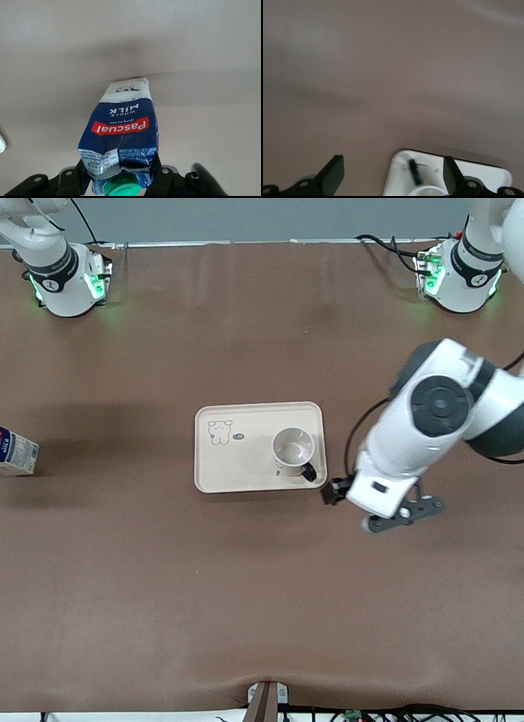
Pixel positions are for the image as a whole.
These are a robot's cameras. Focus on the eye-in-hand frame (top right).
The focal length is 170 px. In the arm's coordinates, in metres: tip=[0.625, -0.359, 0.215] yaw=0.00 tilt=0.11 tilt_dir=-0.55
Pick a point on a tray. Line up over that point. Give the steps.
Tray: pixel (396, 180)
Spot straight below the gripper: (390, 114)
Gap right in the image ~ 0.008 m
Gap up in the image ~ -0.159 m
Image right, in the arm's axes = (cos(yaw), sin(yaw)) = (cos(0.00), sin(0.00)) = (1.000, 0.000)
Image up, in the arm's axes = (-sin(yaw), cos(yaw)) = (0.000, 1.000)
Move = gap right * image right + gap up * image up = 0.008 * (1.000, 0.000) + (-0.159) * (0.000, 1.000) = (0.008, -0.159) m
Goal = tip + move = (0.625, -0.359) + (0.008, -0.159) = (0.633, -0.518) m
Distance to move = sqrt(0.008**2 + (-0.159)**2) = 0.159 m
Lined up before moving (within 0.02 m)? 0.159 >= 0.02, so no
